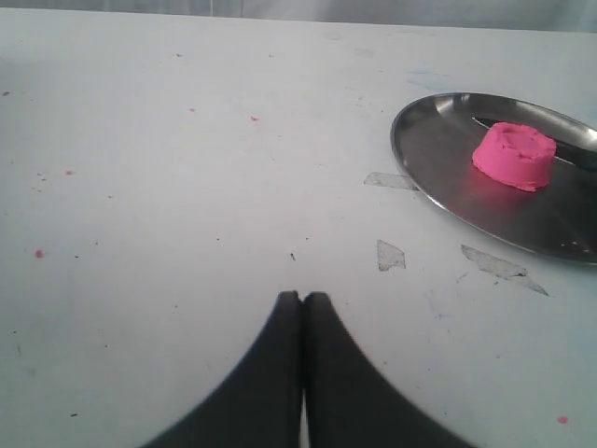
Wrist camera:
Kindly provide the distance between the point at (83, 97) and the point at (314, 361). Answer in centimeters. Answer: 43.5cm
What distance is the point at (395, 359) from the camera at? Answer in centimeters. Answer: 26.0cm
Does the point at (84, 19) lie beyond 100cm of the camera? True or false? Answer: false
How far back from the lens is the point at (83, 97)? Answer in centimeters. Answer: 44.4cm
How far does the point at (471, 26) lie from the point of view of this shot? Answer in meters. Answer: 0.819m
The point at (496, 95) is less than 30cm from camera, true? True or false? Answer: false
